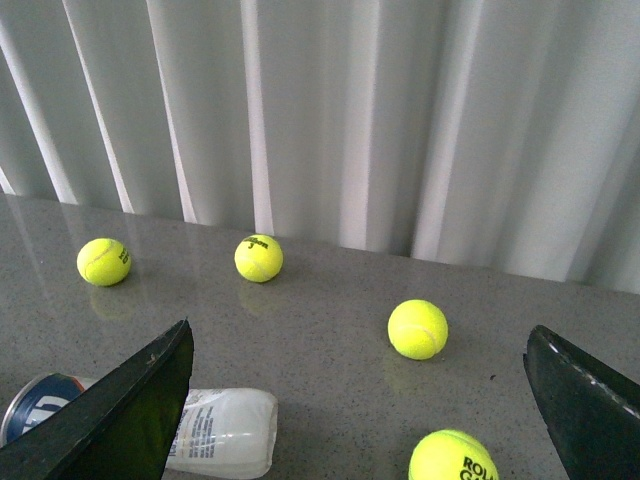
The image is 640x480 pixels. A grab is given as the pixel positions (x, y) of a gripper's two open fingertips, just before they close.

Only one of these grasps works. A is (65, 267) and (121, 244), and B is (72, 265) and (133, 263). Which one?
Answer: B

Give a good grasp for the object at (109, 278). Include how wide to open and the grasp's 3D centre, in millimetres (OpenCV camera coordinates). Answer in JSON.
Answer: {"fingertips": [[73, 270], [135, 258]], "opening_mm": 79, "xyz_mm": [-301, 27, 553]}

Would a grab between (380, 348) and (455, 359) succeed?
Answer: No

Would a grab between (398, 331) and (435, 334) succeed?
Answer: No

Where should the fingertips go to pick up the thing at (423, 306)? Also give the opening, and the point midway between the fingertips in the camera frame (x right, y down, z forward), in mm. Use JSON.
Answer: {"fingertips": [[383, 329], [450, 333]], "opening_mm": 77, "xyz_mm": [111, 100, 459]}

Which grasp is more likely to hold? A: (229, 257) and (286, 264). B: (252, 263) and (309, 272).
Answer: A

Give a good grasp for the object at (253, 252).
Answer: [[227, 262], [290, 258]]

